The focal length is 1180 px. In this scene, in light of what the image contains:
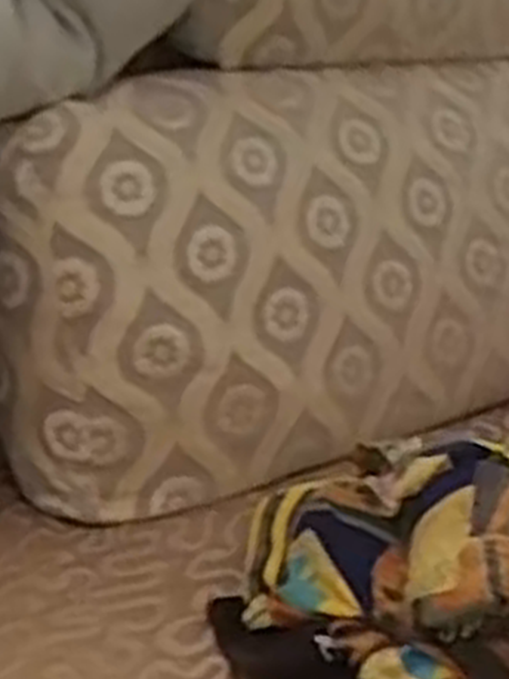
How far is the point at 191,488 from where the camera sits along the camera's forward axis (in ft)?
3.155

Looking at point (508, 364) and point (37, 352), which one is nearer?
point (37, 352)

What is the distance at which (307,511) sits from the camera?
835mm

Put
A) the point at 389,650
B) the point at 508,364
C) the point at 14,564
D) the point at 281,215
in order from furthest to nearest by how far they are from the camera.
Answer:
the point at 508,364, the point at 281,215, the point at 14,564, the point at 389,650

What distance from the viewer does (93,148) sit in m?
0.924

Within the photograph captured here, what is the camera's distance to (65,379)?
922 millimetres

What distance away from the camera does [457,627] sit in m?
0.723

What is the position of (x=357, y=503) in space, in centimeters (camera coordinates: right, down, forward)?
(7.4, 11.9, 84.7)

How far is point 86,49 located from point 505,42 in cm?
43.9

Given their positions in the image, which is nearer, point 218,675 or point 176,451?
point 218,675

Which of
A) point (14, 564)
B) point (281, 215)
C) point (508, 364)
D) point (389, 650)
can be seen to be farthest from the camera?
point (508, 364)

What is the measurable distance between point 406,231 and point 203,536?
332 millimetres

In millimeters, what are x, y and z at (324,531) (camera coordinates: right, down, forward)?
(49, 135, 824)

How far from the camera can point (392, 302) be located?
105.1 centimetres

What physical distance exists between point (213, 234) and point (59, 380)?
167 millimetres

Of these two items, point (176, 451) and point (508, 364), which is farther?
point (508, 364)

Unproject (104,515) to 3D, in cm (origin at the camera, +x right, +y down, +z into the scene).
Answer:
(-12.2, 14.4, 96.8)

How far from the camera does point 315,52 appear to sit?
3.514ft

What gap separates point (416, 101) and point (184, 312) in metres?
0.331

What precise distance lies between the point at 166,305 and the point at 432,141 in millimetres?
326

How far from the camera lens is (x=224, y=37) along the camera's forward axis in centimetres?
101.8

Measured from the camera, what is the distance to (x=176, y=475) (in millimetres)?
961

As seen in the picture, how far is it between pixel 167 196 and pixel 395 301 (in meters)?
0.238
